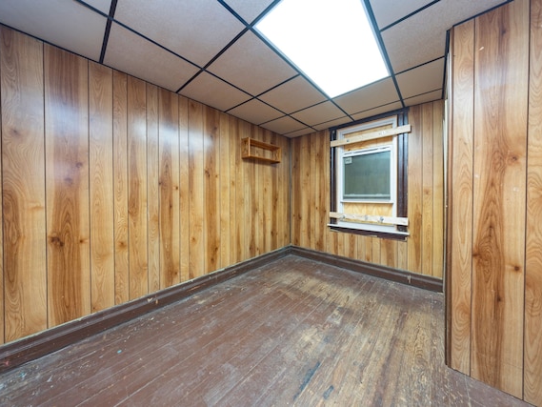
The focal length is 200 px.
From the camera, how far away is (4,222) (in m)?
1.29

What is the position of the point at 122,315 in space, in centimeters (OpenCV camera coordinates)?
(-131, 98, 175)

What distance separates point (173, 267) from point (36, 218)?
3.67 feet

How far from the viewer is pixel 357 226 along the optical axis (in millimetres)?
3027

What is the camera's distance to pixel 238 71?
1739 millimetres

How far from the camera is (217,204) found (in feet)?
8.51

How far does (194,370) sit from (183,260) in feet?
3.76

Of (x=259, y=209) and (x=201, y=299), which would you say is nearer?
(x=201, y=299)

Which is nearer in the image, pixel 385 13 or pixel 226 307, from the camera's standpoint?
pixel 385 13

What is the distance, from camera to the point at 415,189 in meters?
2.49

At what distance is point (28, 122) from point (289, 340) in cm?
245

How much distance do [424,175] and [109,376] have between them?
3.43 metres

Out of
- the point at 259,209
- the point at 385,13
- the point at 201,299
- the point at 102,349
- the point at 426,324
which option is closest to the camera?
the point at 385,13

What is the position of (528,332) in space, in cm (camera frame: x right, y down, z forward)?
(142, 71, 110)

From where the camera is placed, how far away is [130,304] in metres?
1.81

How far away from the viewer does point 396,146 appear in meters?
2.61

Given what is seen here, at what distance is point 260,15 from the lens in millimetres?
1201

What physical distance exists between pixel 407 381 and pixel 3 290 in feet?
8.64

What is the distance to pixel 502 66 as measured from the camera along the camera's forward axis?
3.77 ft

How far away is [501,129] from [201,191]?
253cm

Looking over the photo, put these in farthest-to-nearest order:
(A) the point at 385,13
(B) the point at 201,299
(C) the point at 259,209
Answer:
(C) the point at 259,209
(B) the point at 201,299
(A) the point at 385,13

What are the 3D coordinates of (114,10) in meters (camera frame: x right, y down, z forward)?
(-0.91, -1.13, 1.15)

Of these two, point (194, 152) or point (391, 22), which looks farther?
point (194, 152)
